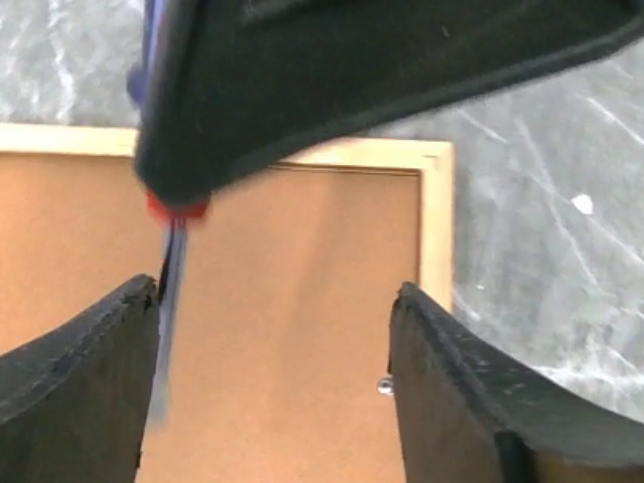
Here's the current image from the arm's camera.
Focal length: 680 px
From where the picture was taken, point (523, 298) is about 34.0 cm away.
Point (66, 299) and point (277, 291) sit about 10.6 cm from each other.
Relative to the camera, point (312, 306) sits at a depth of 33.2 cm.
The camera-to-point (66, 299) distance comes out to 33.7 cm.
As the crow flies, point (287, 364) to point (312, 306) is 3.0 cm.
